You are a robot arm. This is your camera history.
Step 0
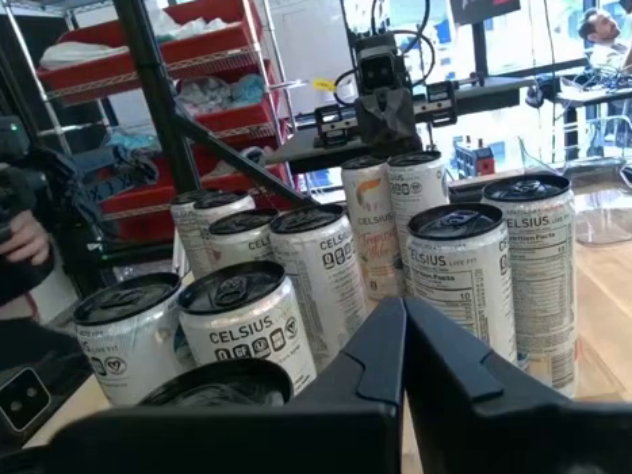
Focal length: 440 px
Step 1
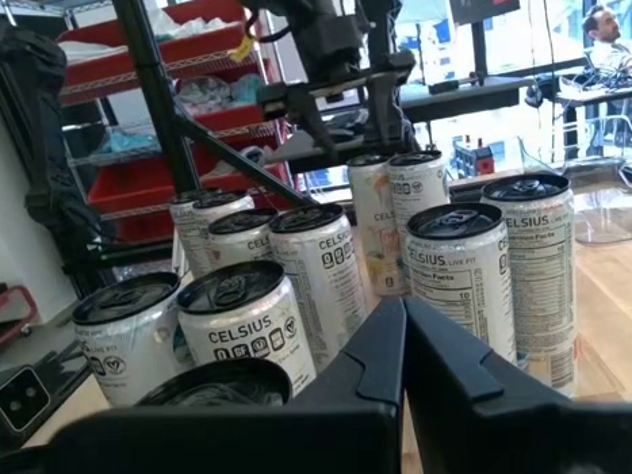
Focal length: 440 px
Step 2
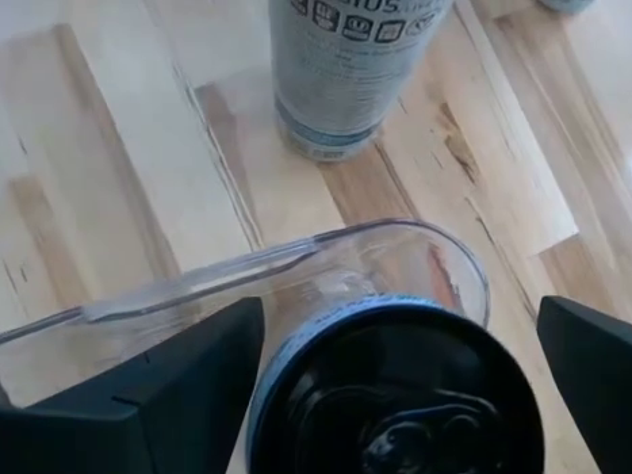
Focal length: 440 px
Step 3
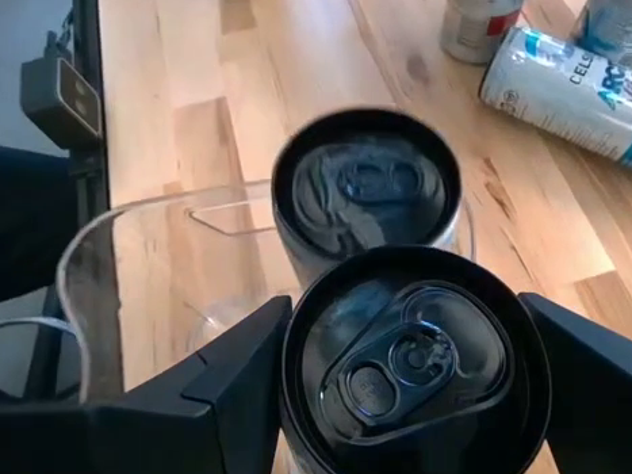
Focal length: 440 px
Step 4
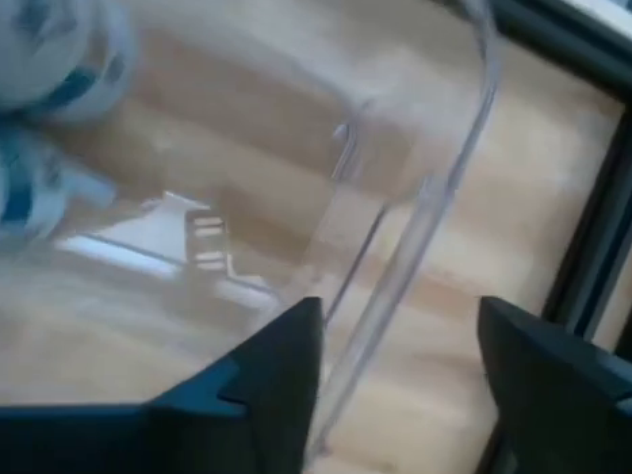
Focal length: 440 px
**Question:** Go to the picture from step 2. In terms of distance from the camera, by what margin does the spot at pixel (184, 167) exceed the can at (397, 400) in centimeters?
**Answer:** by 16.6 centimeters

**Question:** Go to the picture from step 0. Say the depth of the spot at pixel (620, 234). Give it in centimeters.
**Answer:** Its depth is about 47.1 centimeters.

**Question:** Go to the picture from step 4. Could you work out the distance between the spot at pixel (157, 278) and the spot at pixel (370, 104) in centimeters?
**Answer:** It's about 12.6 centimeters.

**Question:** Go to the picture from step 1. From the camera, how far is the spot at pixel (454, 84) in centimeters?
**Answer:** About 144.2 centimeters.

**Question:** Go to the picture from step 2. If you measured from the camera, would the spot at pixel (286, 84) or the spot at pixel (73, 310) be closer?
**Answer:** The spot at pixel (286, 84) is the nearer one.

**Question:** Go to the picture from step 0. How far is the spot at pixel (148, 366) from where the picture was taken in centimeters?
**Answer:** 22.9 centimeters or so.

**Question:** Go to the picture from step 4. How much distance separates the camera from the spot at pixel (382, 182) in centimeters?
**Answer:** I'd say 21.1 centimeters.

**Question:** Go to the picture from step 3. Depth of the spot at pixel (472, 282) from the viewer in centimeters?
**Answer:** It's about 9.6 centimeters away.

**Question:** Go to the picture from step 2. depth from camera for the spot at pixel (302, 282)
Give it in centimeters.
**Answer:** 23.9 centimeters.

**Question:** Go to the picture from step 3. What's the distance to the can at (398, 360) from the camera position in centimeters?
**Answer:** The can at (398, 360) sits about 8.9 centimeters away.

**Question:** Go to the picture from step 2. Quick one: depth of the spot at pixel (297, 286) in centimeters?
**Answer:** Somewhere near 23.9 centimeters.

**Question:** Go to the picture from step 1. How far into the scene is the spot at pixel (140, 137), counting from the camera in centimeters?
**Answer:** About 369.0 centimeters.

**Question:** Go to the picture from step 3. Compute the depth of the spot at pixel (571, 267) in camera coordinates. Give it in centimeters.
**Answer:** 26.9 centimeters, roughly.

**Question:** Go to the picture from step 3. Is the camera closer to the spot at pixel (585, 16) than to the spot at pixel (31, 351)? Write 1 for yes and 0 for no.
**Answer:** 1

